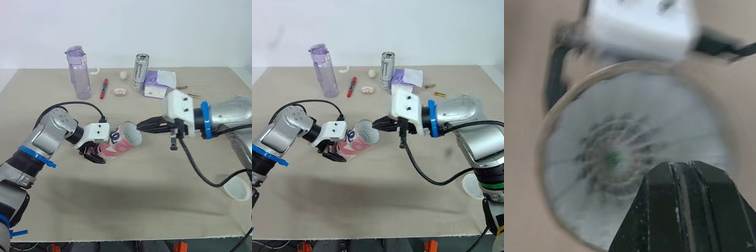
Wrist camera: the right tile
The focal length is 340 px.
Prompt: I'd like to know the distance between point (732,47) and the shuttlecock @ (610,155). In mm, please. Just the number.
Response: 98

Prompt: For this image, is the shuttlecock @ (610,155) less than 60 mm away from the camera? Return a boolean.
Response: false

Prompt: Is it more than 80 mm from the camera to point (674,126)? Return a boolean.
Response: true

